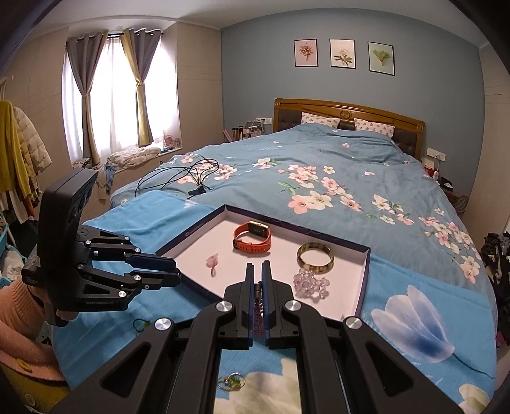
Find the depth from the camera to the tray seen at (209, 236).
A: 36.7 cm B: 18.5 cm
A: 36.7 cm
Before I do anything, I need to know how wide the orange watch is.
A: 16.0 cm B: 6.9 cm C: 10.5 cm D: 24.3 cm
B: 6.9 cm
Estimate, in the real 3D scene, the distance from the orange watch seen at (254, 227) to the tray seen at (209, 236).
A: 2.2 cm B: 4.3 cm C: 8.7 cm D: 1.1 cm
C: 8.7 cm
